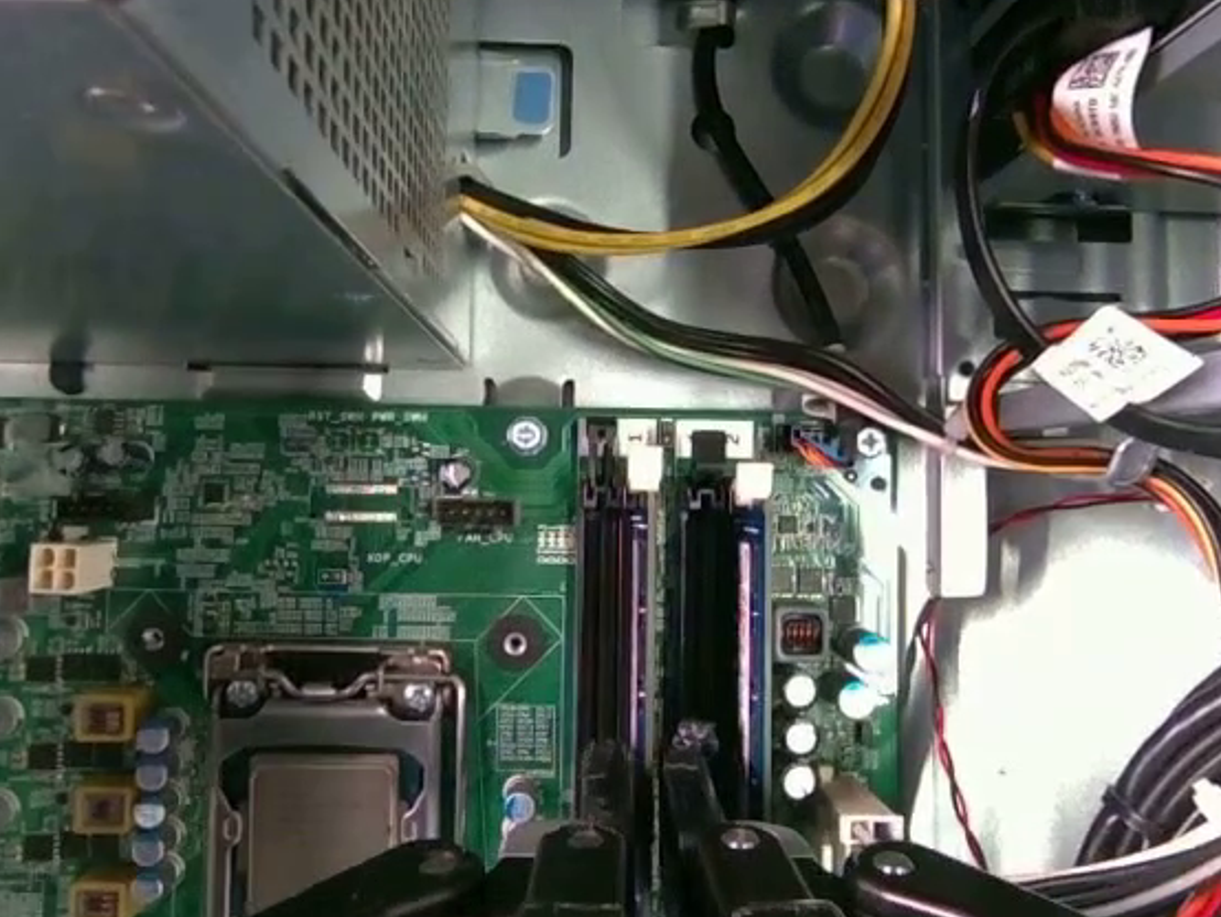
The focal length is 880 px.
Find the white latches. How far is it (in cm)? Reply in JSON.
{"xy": [640, 466], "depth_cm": 16.8}
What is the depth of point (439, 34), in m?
0.148
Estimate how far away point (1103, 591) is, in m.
0.202
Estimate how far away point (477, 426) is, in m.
0.184
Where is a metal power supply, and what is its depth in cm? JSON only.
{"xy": [157, 142], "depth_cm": 6.3}
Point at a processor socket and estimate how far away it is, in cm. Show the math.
Location: (320, 801)
Endpoints: (247, 832), (399, 835)
Apparent size = sqrt((399 - 247)**2 + (835 - 832)**2) = 152 px
Actual size ~ 3.0 cm
Distance from the camera = focal length * actual size / apparent size = 880 * 3.0 / 152 = 17.4 cm
